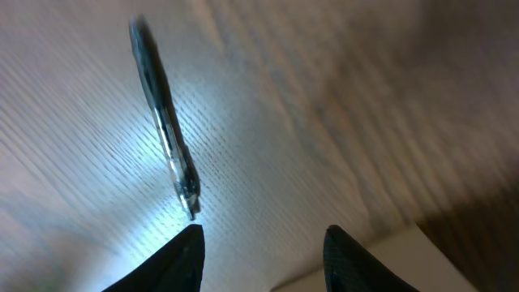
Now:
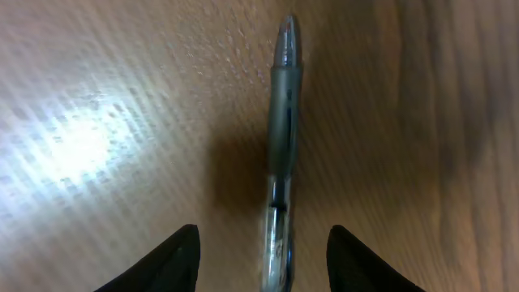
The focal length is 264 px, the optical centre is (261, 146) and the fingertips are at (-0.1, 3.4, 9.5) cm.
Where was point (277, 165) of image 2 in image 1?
[151, 101]
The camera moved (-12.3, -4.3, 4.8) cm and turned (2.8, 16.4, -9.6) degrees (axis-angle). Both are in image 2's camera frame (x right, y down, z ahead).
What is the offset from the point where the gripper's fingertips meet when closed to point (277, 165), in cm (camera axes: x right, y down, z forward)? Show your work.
In image 1: (151, 101)
Lens distortion: small
Corrected for the turn = (151, 101) rotated by (-2.8, -16.4, 9.6) degrees = (60, 80)
Parallax in x = 60 − 277 = -217 px
Pixels from centre = 60 − 261 = -201 px
Depth = (focal length × move right − pixels from centre × move ahead) ÷ parallax = (264 × (-12.3) − (-201) × 4.8) ÷ (-217) = (-3247.2 − (-964.8)) ÷ (-217) = -2282.4 ÷ (-217) = 10.5 cm
Right of the camera = (x − centre x) × depth ÷ focal length = (277 − 261) × 10.5 ÷ 264 = 0.6 cm
Down from the camera = (y − centre y) × depth ÷ focal length = (165 − 146) × 10.5 ÷ 264 = 0.8 cm
Offset = (right, down, depth) − fingertips = (0.6, 0.8, 10.5) − (-0.1, 3.4, 9.5) = (0.7, -2.6, 1.0) cm
Is that point where the fingertips would close? no
